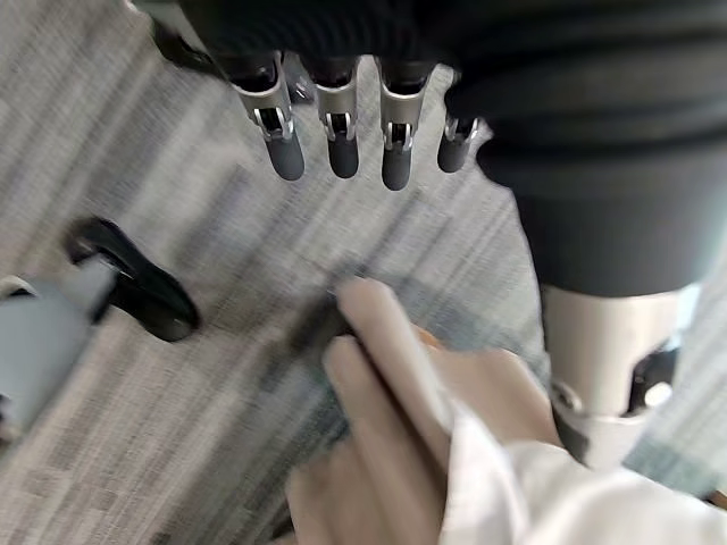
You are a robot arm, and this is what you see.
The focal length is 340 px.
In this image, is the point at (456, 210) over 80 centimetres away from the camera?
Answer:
No.
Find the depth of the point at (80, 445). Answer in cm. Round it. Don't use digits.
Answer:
Fifty-eight centimetres.
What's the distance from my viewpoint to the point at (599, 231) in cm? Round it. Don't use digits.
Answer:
Six centimetres.
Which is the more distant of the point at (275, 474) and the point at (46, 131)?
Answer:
The point at (275, 474).
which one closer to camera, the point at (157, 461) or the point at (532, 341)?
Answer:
The point at (157, 461).
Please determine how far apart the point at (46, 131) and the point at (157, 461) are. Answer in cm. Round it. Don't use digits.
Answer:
Fifty-five centimetres.
